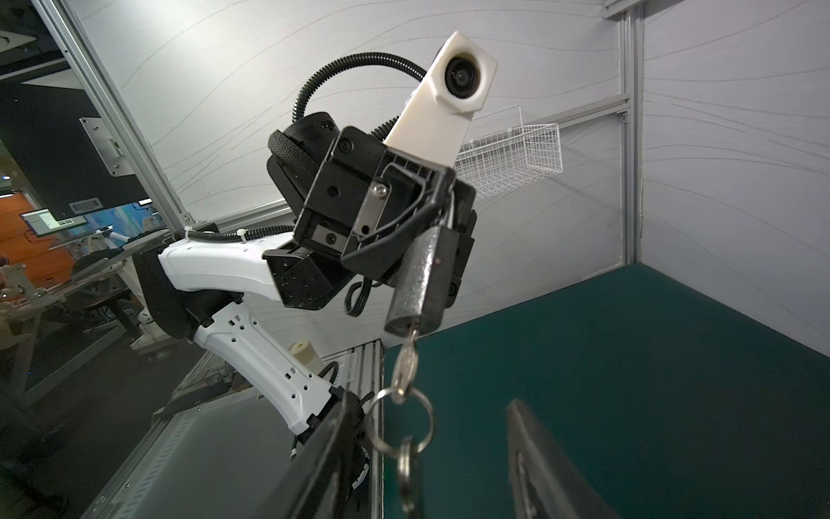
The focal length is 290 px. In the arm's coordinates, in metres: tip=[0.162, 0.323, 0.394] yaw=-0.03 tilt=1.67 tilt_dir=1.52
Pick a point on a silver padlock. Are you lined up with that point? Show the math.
Silver padlock: pixel (417, 278)
Going straight down, the gripper lands at: (427, 417)
Error right in the picture ~ 0.006 m, ignoring height (the point only appears left of the landing spot because of the viewpoint)
Error up in the picture ~ 0.010 m
Picture right, in the arm's axes = (cos(yaw), sin(yaw)) = (cos(-0.03), sin(-0.03)) = (1.000, -0.030)
Picture up, in the arm's axes = (-sin(yaw), cos(yaw)) = (0.030, 1.000)
Move = error right * picture right + error up * picture up = 0.006 * (1.000, -0.030) + 0.010 * (0.030, 1.000) = (0.006, 0.010) m
New position = tip + move = (0.162, 0.323) + (0.006, 0.010) = (0.168, 0.333) m
Length of the move = sqrt(0.006**2 + 0.010**2) = 0.012 m
Lined up (within 0.02 m)? 0.012 < 0.02, so yes
